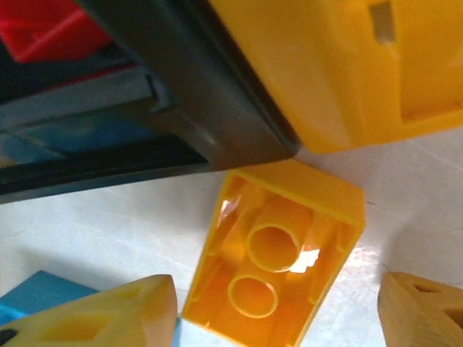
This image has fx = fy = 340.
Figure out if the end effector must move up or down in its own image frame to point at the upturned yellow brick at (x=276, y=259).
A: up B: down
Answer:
A
